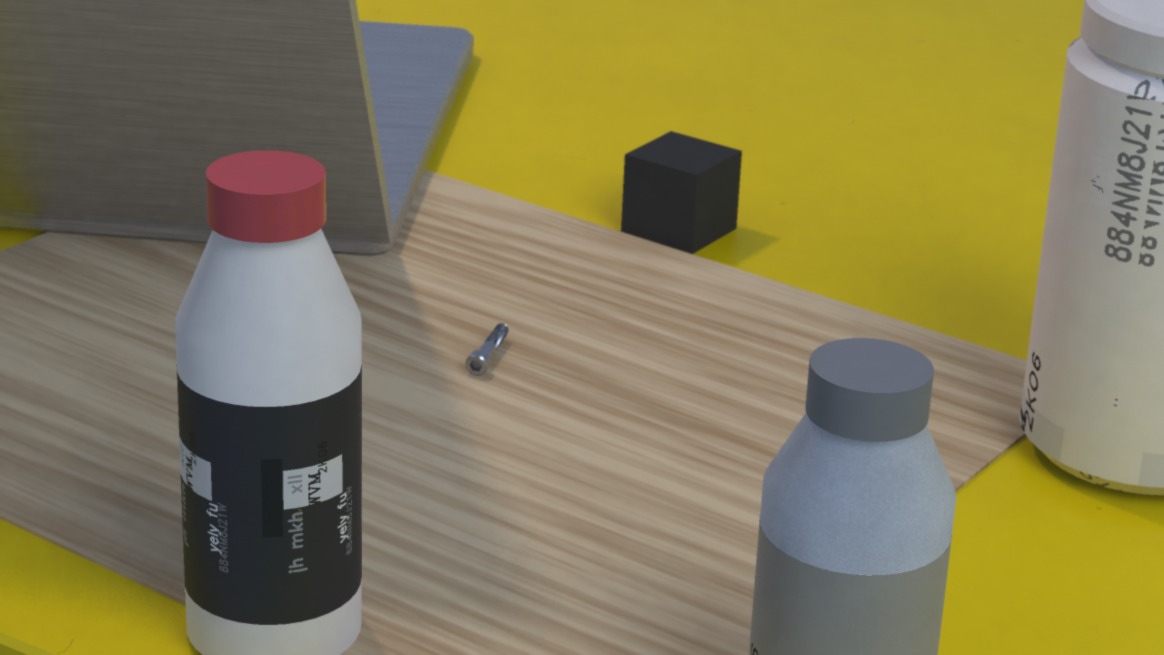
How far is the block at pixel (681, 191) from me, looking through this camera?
910 mm

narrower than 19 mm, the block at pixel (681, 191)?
No

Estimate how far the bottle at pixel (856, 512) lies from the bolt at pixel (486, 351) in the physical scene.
260 mm

